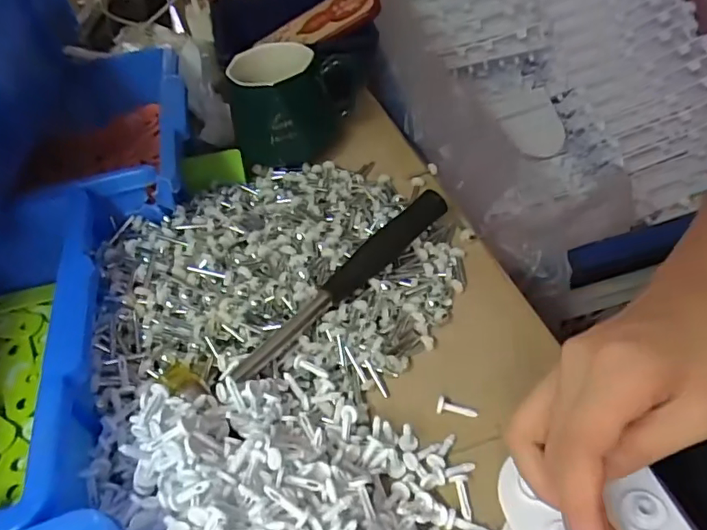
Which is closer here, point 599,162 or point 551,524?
point 551,524

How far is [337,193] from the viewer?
17.78 inches

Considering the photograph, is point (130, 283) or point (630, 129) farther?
point (630, 129)

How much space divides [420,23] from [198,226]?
625 mm

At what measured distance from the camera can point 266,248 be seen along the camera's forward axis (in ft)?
1.253

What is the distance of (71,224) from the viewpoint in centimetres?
37.4

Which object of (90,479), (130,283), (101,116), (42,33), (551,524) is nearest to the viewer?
(551,524)

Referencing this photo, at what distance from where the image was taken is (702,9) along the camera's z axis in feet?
2.887

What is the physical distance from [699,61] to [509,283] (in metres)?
0.695

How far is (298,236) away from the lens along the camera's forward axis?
0.407 m

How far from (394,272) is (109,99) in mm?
349

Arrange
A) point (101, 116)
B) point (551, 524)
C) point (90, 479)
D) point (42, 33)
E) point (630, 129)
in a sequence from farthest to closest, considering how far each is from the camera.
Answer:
1. point (630, 129)
2. point (101, 116)
3. point (42, 33)
4. point (90, 479)
5. point (551, 524)

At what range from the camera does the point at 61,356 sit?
0.269 m

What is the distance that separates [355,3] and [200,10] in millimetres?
190

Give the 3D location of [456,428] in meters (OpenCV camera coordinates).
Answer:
(0.060, 0.097, 0.317)

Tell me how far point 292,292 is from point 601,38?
0.827m

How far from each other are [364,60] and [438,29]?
0.393m

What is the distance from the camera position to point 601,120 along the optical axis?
2.840 ft

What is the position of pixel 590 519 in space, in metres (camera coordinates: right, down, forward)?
(0.086, 0.093, 0.199)

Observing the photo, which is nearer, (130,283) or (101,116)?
(130,283)

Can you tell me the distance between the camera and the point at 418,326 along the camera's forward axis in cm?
36.3

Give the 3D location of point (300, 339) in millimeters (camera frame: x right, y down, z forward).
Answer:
(-35, 49, 342)

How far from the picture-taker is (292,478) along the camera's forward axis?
25.5 centimetres
